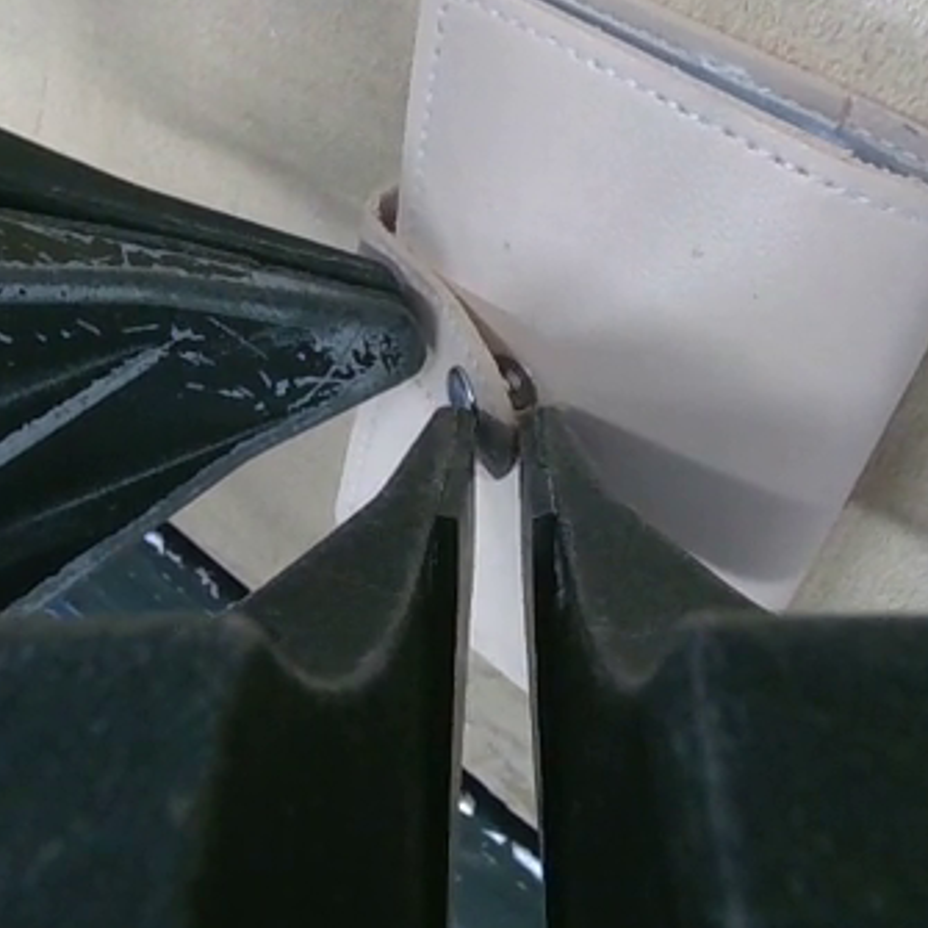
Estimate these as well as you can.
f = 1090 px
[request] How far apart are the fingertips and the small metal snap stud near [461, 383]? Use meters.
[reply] 0.008 meters
